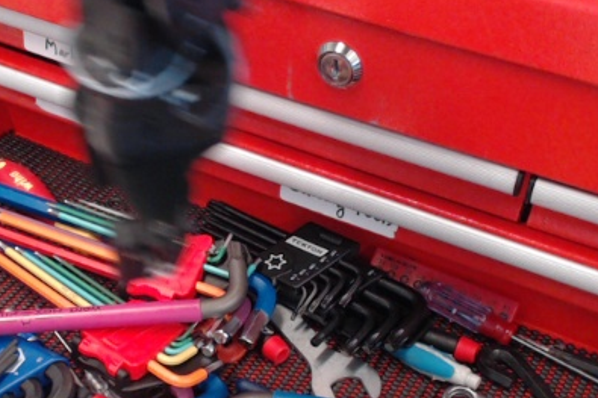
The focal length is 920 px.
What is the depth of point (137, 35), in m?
0.261
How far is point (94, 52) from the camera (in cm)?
28.3
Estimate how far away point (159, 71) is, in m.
0.282
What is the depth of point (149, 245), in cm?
32.2
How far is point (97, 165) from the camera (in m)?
0.387
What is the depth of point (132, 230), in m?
0.325
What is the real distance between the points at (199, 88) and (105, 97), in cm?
3.2
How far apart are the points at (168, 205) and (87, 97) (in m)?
0.069
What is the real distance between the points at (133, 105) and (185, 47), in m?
0.032
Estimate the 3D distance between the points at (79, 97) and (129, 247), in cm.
6.9
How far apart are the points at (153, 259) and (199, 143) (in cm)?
4.4
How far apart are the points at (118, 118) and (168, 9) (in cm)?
5.6
